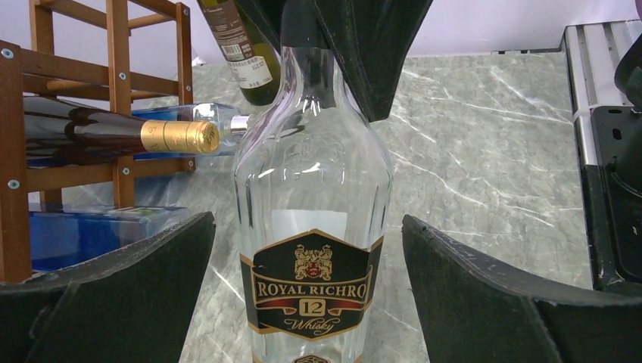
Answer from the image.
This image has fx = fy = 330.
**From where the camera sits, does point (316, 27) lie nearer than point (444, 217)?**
yep

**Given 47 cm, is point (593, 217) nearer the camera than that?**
yep

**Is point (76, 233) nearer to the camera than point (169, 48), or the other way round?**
point (76, 233)

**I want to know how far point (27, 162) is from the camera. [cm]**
30.0

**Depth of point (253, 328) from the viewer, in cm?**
16.1

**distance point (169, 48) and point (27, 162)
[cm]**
48.3

